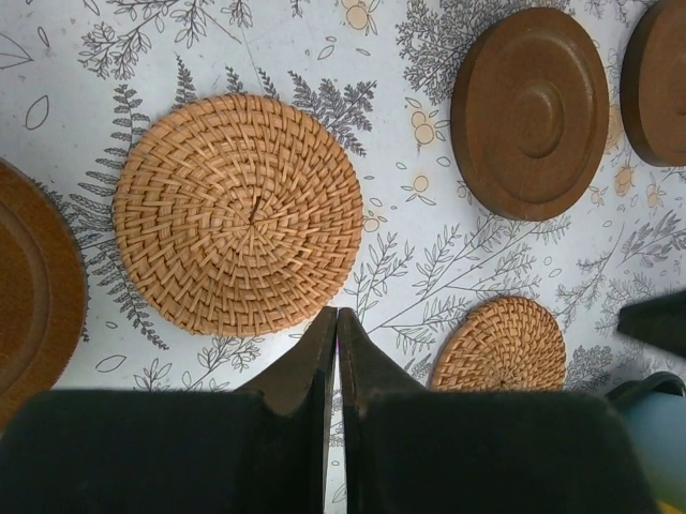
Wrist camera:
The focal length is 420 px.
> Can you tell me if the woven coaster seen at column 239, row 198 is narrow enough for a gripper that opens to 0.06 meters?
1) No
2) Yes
1
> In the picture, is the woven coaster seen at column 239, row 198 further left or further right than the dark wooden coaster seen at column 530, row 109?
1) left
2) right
1
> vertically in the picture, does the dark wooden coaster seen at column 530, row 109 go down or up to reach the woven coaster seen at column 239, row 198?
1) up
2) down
2
